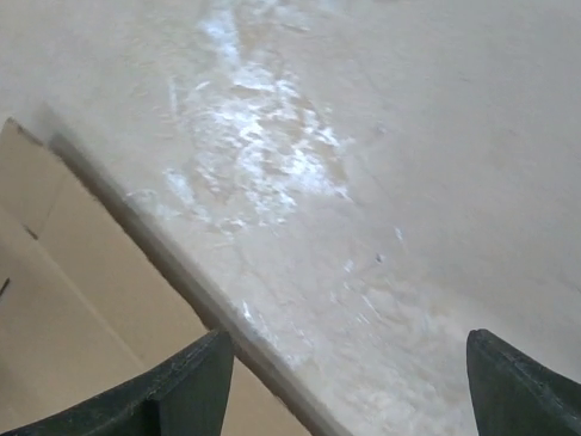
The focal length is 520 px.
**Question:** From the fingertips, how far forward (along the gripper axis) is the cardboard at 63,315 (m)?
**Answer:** About 0.077m.

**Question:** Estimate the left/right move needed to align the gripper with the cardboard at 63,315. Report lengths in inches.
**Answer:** About 6.0in left, I think.

